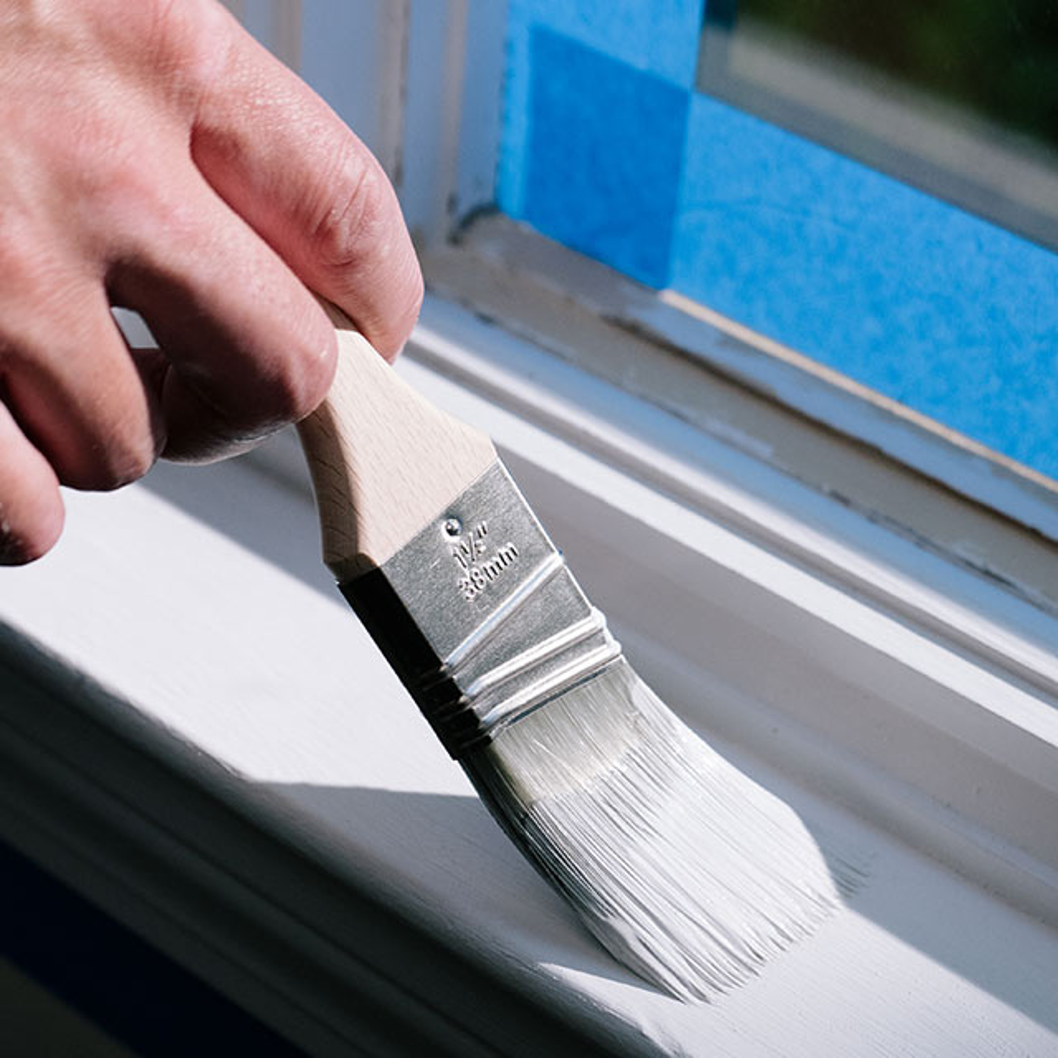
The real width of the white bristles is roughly 1.8in.
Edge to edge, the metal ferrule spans 1.6in.
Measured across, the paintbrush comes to 1.6in.
